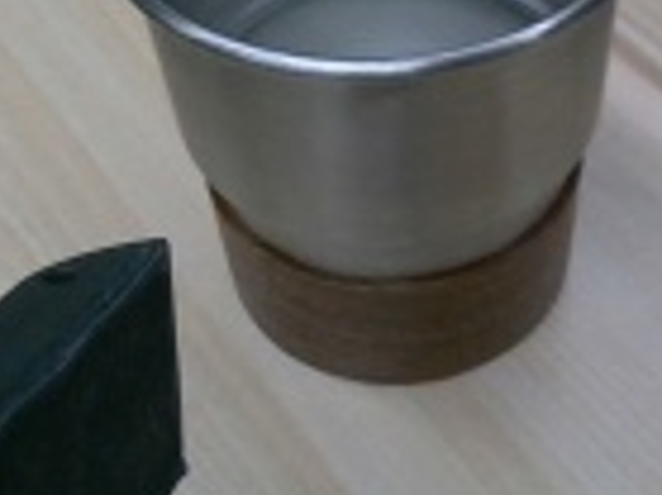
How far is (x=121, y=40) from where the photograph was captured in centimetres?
25.8

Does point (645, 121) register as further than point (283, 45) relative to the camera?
Yes

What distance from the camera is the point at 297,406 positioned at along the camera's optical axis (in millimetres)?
194

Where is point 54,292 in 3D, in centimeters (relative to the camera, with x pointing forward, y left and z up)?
(8.7, 2.1, -0.4)

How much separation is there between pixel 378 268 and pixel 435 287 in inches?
0.42

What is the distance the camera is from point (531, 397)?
0.623 feet

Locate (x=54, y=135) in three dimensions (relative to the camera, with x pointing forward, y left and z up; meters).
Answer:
(0.241, 0.060, 0.025)

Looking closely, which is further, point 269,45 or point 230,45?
point 269,45

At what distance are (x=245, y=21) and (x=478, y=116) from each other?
0.252ft

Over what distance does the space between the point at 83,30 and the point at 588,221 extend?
132 mm

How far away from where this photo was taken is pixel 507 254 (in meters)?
0.171

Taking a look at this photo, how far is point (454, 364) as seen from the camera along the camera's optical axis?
190 millimetres

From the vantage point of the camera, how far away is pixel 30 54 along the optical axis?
257 mm

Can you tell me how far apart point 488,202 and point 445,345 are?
0.039m

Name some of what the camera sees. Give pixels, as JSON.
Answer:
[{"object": "metal cup", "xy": [373, 49]}]

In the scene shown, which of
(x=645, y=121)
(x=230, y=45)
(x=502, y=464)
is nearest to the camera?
(x=230, y=45)

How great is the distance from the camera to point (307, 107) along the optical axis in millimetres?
132

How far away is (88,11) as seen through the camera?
0.871 ft
